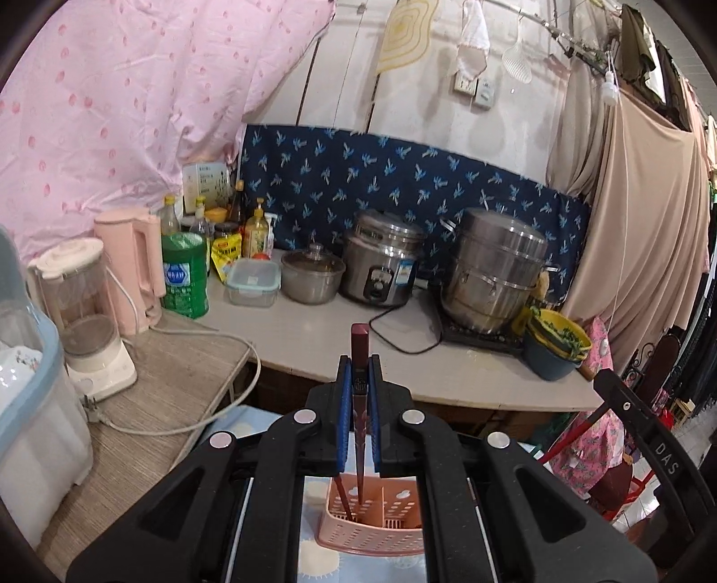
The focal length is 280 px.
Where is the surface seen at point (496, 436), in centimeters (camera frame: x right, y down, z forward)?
(3.6, 3.9, 6.0)

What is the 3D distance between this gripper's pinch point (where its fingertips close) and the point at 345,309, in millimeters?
668

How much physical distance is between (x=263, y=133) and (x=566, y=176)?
1.249 metres

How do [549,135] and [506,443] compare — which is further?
[549,135]

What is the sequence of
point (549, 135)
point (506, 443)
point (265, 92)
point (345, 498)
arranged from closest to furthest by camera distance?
point (506, 443)
point (345, 498)
point (265, 92)
point (549, 135)

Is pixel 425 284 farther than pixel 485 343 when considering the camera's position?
Yes

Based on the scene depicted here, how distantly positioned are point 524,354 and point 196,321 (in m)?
0.899

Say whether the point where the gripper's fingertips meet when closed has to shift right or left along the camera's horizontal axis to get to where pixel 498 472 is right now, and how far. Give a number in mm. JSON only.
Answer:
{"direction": "right", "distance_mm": 32}

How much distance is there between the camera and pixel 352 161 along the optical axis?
0.909 metres

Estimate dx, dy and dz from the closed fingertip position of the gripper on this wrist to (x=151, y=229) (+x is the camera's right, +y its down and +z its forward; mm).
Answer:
(-357, -140, 236)

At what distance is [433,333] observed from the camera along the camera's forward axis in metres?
0.775

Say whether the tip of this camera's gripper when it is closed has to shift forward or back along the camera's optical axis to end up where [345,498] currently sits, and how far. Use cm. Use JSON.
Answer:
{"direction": "forward", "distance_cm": 11.3}

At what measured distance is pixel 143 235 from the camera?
14.76 inches

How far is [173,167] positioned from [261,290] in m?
0.490

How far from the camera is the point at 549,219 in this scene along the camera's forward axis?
88.9cm

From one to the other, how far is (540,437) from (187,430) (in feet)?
3.660

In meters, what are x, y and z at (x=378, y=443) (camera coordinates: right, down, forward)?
(0.005, 0.043, 0.068)

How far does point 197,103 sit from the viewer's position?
0.570m

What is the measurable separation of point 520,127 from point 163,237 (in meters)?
1.325

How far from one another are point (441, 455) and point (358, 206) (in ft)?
3.251

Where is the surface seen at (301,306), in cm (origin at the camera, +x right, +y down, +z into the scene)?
(-15.9, 4.5, 74.8)

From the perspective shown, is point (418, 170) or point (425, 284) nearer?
point (418, 170)

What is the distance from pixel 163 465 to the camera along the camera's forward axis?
0.239 m

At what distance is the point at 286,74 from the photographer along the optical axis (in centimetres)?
85.3

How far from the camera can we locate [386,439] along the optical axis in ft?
0.225

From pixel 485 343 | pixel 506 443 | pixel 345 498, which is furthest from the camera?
pixel 485 343

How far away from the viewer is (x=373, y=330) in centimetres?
70.8
